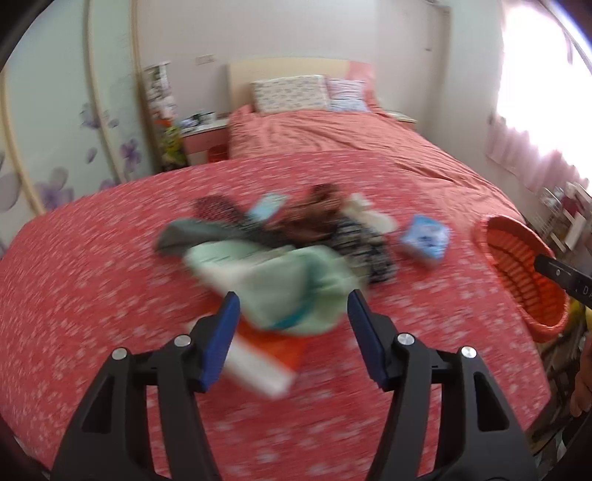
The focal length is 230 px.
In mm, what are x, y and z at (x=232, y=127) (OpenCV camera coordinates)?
(-449, -832, 1460)

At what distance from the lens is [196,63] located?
139.8 cm

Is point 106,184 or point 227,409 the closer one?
point 227,409

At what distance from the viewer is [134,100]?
1.29m

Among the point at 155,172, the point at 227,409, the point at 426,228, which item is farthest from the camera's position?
the point at 155,172

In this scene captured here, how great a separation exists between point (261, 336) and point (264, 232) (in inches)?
4.29

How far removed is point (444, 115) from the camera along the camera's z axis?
203.2 cm

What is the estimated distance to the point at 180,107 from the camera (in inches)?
64.46

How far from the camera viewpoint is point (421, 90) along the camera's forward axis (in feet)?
6.57

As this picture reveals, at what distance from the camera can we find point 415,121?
6.446ft

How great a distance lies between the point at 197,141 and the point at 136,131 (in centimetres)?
58.2

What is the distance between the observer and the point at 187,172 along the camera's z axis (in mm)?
406

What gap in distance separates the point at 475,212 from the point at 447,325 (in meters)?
0.81

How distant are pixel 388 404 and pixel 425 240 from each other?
0.18 metres

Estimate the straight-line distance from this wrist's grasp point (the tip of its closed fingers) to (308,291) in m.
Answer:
0.02

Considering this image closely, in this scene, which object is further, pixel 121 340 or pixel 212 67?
pixel 212 67

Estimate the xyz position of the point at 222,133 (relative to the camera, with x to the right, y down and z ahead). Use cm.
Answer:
(-58.0, -87.4, 161.6)

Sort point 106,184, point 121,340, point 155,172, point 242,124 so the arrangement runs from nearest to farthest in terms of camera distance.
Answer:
point 121,340
point 106,184
point 242,124
point 155,172

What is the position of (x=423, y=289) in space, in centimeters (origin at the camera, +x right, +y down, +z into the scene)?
(13.4, 4.9, 20.7)

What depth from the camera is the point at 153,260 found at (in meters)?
0.24

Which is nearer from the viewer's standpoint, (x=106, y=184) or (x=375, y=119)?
(x=106, y=184)

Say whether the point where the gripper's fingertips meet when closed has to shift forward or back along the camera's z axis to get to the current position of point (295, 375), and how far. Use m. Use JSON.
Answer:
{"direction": "forward", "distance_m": 0.024}

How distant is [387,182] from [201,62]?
6.744 ft

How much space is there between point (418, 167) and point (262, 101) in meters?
1.33

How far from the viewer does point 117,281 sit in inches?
8.29

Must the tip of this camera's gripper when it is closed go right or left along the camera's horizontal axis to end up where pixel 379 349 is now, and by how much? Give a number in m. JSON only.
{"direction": "right", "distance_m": 0.031}

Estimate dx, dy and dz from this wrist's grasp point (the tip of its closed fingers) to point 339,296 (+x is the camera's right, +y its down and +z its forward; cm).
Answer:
(3.0, 0.1, 1.6)
